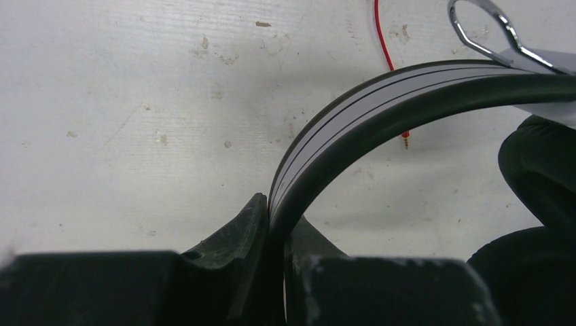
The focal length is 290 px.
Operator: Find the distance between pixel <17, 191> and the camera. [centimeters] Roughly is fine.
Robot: approximately 27 centimeters
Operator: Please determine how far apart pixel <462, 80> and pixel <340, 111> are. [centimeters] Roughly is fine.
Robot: approximately 4 centimeters
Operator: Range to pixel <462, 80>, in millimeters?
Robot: approximately 82 millimeters
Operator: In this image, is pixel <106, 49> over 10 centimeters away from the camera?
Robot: yes
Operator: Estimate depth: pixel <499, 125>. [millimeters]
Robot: approximately 308 millimeters
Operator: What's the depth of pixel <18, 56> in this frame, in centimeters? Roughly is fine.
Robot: approximately 23 centimeters
